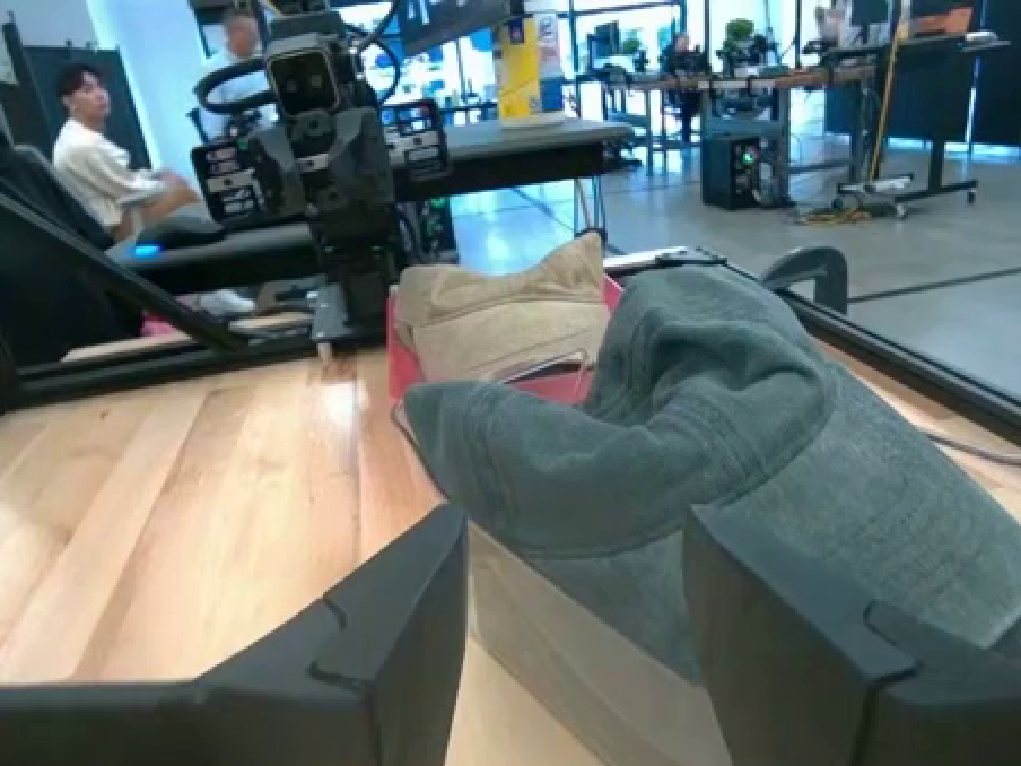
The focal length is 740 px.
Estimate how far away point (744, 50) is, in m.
4.486
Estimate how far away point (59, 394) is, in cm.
69.7
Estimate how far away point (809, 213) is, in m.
4.231
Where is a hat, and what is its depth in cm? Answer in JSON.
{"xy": [482, 324], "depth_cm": 49.6}
